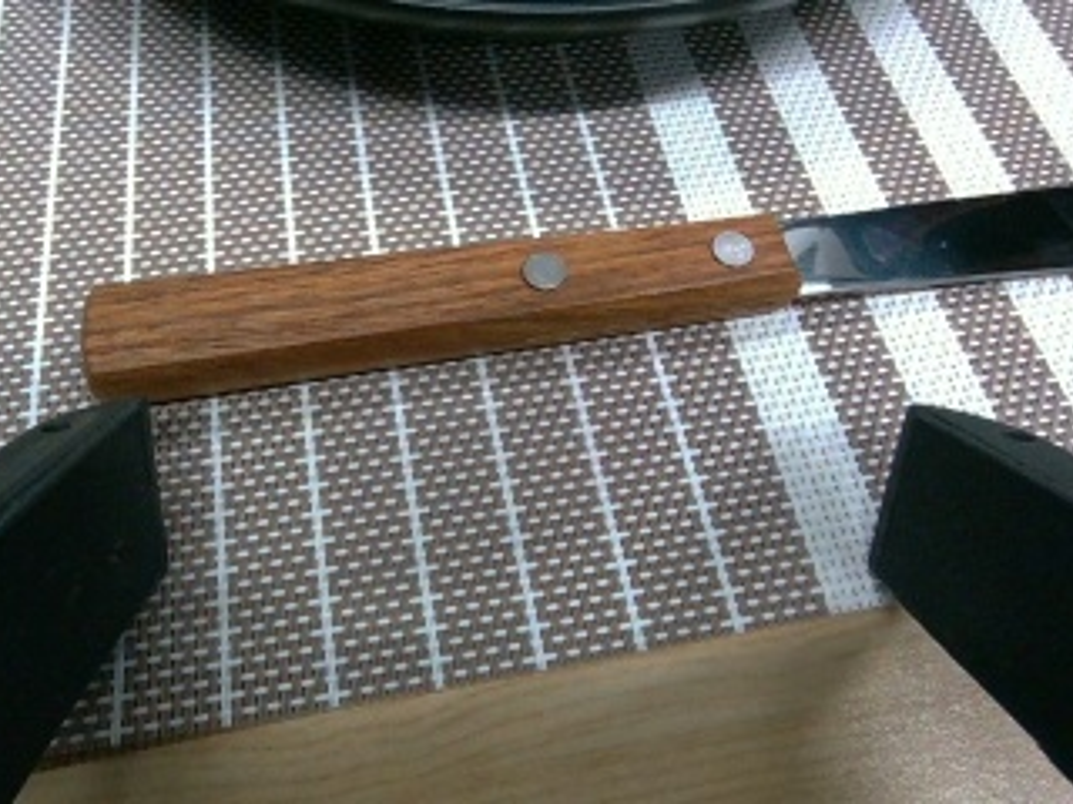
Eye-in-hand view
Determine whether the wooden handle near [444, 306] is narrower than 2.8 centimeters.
yes
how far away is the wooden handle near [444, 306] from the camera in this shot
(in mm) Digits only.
98
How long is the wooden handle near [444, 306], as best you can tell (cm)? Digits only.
10
